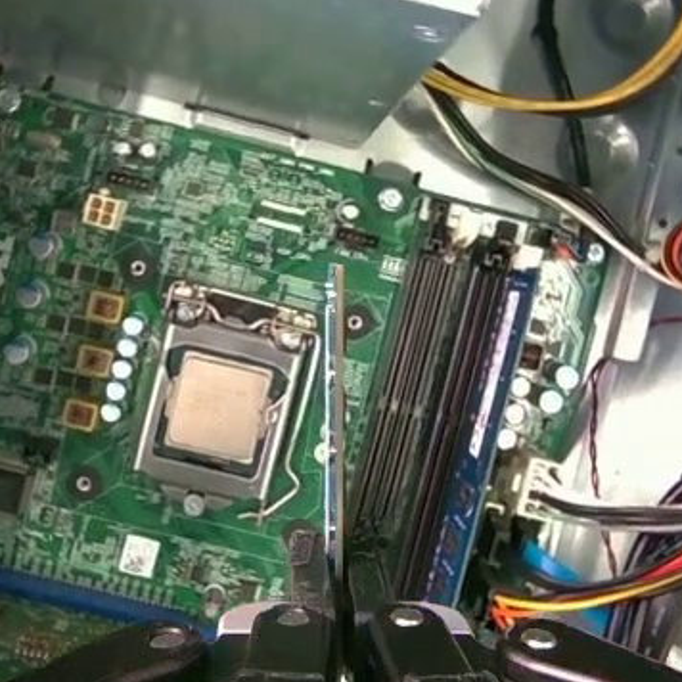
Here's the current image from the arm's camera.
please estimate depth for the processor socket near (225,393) 251 mm
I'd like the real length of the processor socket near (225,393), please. 67 mm
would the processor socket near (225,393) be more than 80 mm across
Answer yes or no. No
